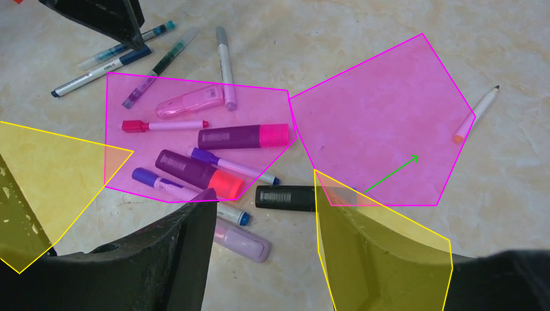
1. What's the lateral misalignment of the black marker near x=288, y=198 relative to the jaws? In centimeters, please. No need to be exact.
right: 2
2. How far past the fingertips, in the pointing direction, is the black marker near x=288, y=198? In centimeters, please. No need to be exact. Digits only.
8
